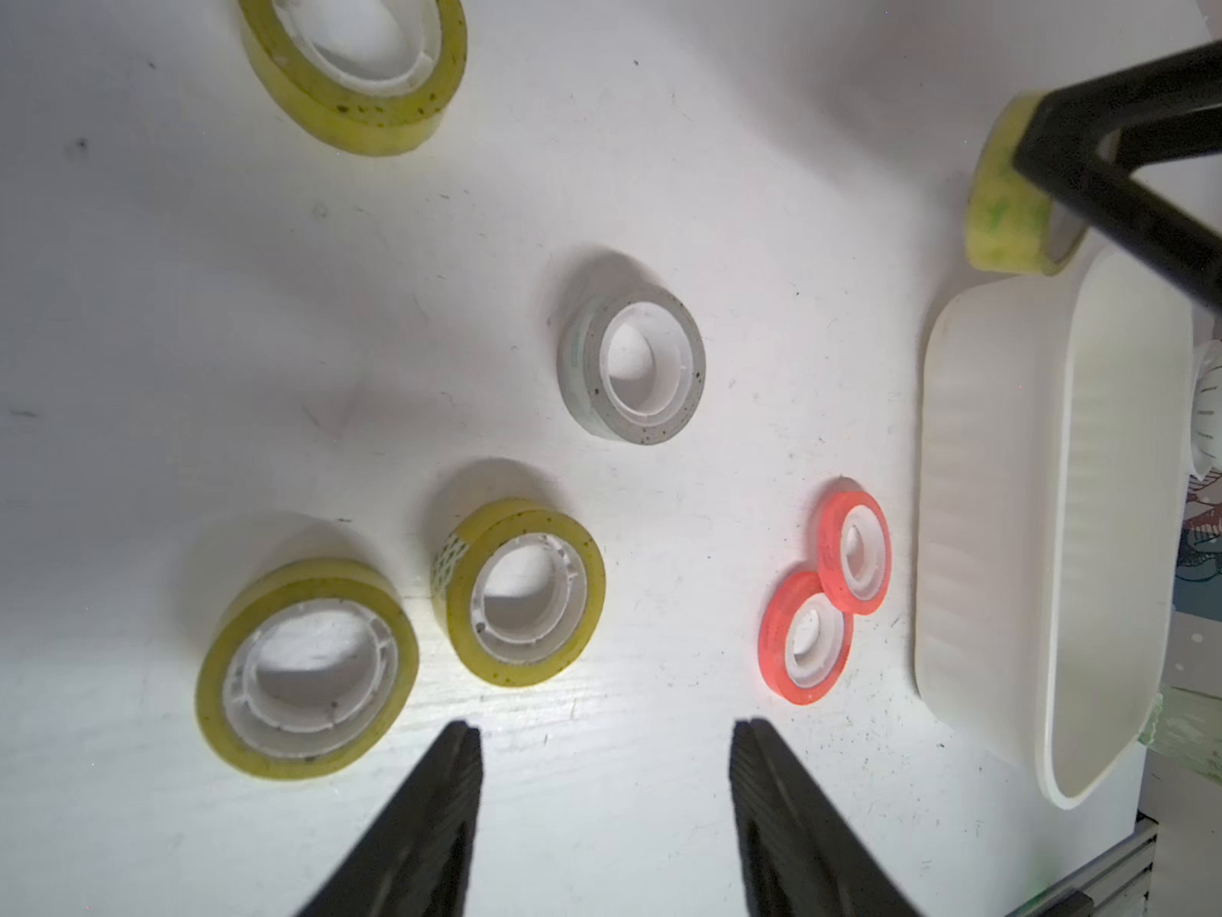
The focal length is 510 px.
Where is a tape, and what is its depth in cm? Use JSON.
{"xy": [310, 663], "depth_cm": 13.4}
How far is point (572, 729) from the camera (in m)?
0.176
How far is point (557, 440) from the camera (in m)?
0.165
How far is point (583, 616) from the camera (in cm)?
15.4
